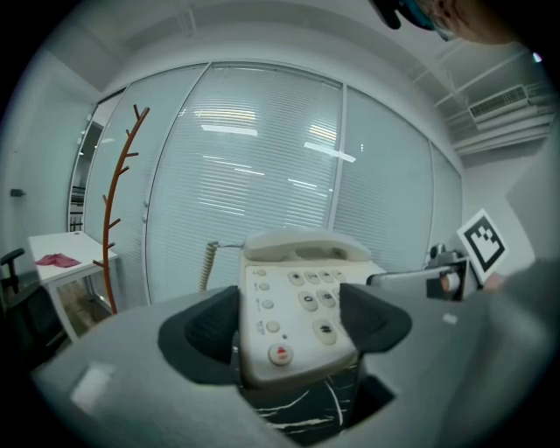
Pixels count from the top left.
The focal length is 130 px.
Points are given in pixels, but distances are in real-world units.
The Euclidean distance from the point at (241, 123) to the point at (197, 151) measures 30 centimetres.
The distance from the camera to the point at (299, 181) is 70 centimetres.
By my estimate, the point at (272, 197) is 69 centimetres from the camera.
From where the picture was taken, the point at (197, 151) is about 63 centimetres away.
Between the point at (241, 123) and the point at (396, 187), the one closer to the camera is the point at (241, 123).
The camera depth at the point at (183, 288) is 64 centimetres.
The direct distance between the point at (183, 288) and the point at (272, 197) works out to 77 centimetres.
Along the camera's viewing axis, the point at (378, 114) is 72 centimetres out.
